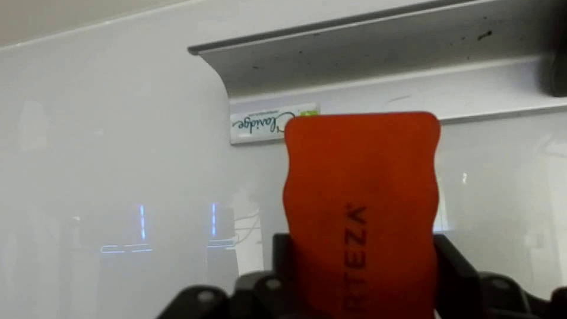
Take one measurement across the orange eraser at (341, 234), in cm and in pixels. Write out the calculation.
True span: about 4.8 cm
Opposite edges: (290, 234), (431, 234)
Apparent span = 431 - 290 = 141 px
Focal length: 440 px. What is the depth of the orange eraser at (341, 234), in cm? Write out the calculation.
Distance from the camera = focal length * true span / apparent span = 440 * 4.8 / 141 = 15.0 cm
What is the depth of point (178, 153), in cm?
25.9
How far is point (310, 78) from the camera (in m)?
0.216
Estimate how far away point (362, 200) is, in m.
0.149
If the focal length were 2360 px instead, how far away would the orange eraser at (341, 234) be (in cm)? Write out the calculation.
Distance from the camera = focal length * true span / apparent span = 2360 * 4.8 / 141 = 80.3 cm
